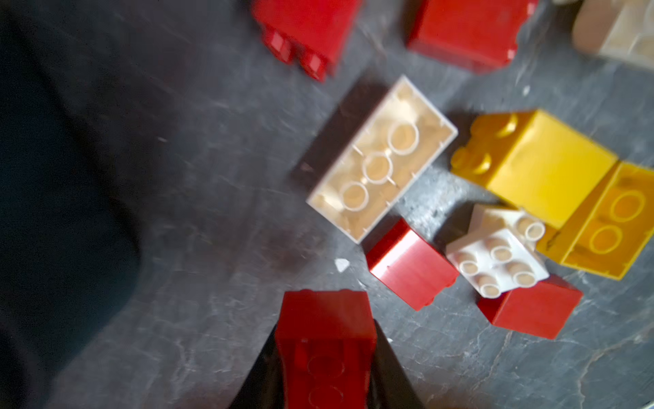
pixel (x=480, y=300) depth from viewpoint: 14.3 cm
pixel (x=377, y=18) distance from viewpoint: 10.6 cm
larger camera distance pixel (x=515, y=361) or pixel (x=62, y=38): pixel (x=515, y=361)
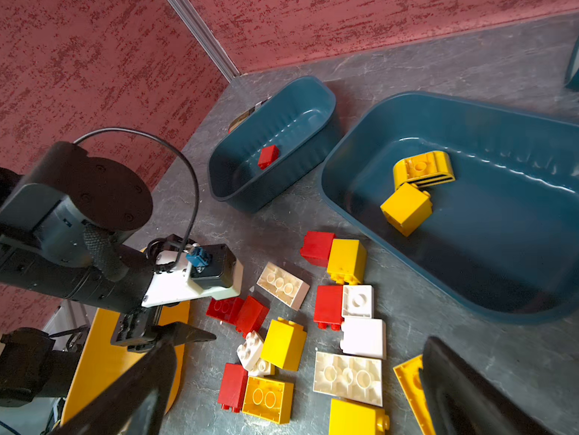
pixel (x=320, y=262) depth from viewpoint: 30.6 cm
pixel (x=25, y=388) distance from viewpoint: 35.6 cm
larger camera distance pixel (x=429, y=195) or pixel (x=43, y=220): pixel (x=429, y=195)
